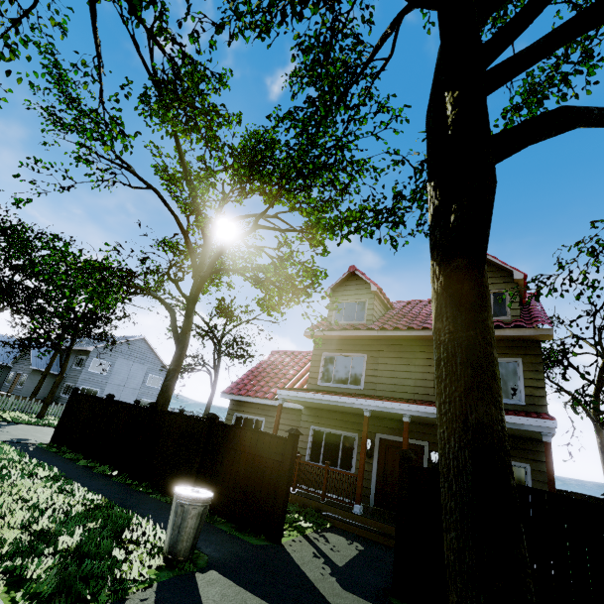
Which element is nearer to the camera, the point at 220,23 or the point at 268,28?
the point at 268,28

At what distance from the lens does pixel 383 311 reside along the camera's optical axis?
14.4 metres

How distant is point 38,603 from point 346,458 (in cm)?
935

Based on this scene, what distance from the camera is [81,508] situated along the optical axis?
6.02 m

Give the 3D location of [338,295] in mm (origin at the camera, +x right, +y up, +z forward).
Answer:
(1662, 294, 14499)

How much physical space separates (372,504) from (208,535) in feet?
19.9

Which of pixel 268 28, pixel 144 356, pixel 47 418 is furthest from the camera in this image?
pixel 144 356

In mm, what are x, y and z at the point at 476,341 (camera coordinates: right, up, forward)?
(1579, -364, 2898)

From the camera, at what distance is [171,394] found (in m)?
14.9

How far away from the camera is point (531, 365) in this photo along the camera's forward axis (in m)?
9.73

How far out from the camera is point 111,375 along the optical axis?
116ft

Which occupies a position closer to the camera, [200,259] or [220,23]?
[220,23]

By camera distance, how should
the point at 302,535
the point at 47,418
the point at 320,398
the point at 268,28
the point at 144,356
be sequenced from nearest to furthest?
the point at 268,28, the point at 302,535, the point at 320,398, the point at 47,418, the point at 144,356

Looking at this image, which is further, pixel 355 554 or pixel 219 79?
pixel 219 79

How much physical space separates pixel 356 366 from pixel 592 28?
10.8 m

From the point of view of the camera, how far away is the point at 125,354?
3692 centimetres

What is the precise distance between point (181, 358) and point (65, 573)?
12.0 metres

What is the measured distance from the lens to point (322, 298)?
42.2 ft

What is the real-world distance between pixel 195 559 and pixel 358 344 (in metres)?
9.17

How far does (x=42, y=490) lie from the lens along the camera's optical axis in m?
6.46

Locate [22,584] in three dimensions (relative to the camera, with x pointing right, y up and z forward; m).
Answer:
(-3.43, -3.47, 3.77)

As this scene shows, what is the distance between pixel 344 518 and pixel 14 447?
422 inches

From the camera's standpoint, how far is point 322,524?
8.41 m
